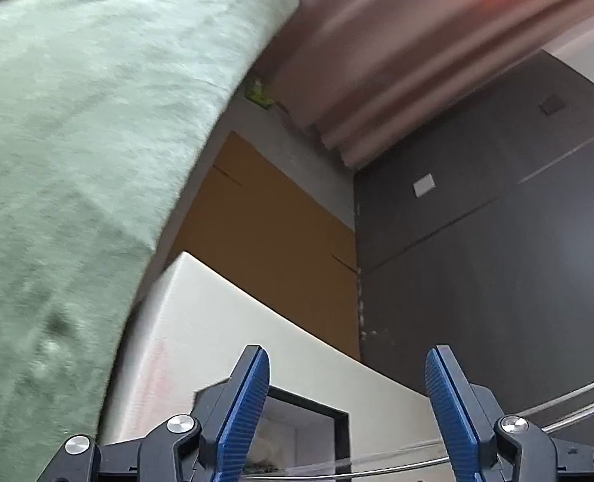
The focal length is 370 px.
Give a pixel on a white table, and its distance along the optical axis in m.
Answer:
(384, 410), 0.381 m

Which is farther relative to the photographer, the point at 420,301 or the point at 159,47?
the point at 420,301

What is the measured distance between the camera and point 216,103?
1.539 ft

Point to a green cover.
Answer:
[14,141]

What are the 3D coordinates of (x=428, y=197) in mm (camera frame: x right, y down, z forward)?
(491, -168, 1323)

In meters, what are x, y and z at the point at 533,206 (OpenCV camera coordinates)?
(0.695, -0.109, 0.926)

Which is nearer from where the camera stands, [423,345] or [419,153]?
[423,345]

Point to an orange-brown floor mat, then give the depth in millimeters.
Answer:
(271, 212), 1206 millimeters

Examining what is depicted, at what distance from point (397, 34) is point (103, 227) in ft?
4.53

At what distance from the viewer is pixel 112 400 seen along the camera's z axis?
0.710ft

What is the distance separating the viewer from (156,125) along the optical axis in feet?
1.17

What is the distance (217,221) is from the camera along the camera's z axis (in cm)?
101.1

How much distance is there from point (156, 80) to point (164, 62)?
4.7cm

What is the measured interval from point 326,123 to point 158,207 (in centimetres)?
140.4

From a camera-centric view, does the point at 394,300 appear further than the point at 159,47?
Yes

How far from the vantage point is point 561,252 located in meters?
0.78

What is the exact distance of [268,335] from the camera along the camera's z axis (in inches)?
12.71

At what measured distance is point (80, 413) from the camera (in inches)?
6.96

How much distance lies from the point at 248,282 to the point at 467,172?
0.87 m

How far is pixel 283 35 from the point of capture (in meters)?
1.36

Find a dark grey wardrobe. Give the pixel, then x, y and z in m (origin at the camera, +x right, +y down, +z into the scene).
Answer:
[551,230], at (0.693, -0.036, 0.836)

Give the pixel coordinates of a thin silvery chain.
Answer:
[372,469]
